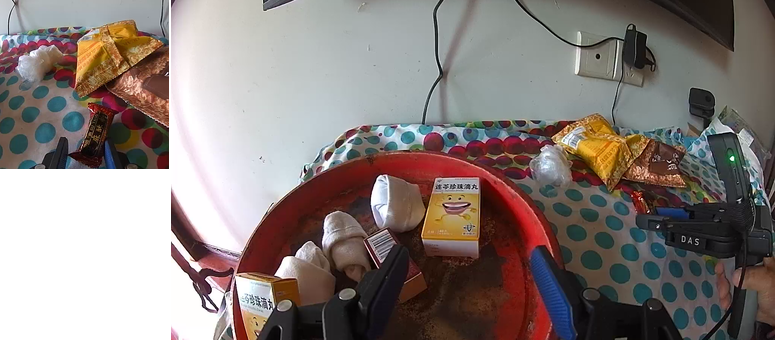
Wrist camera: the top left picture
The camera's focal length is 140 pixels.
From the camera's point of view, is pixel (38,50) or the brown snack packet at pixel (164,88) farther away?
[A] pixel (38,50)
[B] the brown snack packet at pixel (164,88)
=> A
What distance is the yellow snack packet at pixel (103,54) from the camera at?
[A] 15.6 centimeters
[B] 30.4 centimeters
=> A
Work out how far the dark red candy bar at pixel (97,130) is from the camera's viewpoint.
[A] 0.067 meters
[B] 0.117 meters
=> B
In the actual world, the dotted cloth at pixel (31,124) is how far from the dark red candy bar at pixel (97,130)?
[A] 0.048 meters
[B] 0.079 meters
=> B
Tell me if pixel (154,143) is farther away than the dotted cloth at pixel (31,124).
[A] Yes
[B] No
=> B
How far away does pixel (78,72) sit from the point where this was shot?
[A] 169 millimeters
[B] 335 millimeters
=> A
